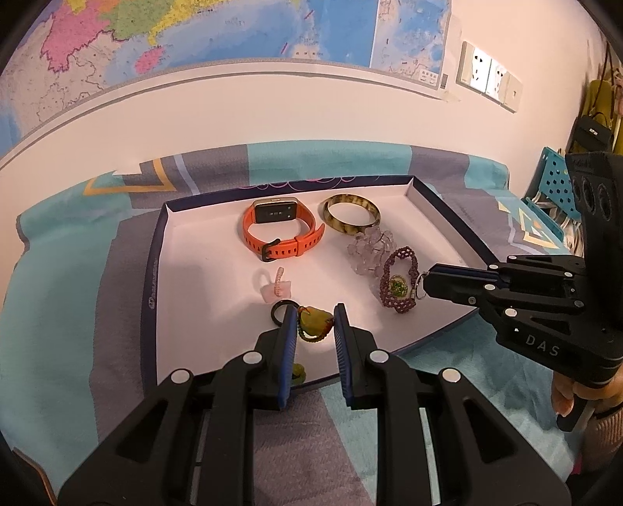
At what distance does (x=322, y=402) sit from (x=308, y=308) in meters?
0.063

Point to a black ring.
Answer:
[279, 311]

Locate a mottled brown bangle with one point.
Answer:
(351,214)

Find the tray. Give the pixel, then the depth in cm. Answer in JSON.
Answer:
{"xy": [156, 269], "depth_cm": 15.3}

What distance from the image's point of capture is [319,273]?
19.4cm

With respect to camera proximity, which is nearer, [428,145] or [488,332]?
[488,332]

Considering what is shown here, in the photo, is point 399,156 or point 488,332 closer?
point 488,332

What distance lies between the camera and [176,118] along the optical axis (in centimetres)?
21.9

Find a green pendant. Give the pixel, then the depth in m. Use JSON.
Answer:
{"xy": [314, 323], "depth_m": 0.116}

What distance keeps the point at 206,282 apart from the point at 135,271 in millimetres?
75

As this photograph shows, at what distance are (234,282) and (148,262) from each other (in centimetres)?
7.0

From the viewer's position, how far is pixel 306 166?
0.988ft

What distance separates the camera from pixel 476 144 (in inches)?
15.25

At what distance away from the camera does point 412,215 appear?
0.884 feet

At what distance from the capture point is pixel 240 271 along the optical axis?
0.611 ft

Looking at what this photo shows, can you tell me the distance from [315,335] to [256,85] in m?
0.271

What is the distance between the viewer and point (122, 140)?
0.203 m

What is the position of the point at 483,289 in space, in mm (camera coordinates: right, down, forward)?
(99, 23, 113)

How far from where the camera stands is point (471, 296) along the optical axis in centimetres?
12.0

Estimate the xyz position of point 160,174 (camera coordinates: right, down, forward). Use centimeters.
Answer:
(-18.7, -9.4, 23.9)

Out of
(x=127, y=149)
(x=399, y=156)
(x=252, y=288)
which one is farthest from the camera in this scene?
(x=399, y=156)

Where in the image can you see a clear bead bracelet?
(370, 253)

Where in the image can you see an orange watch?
[281,232]
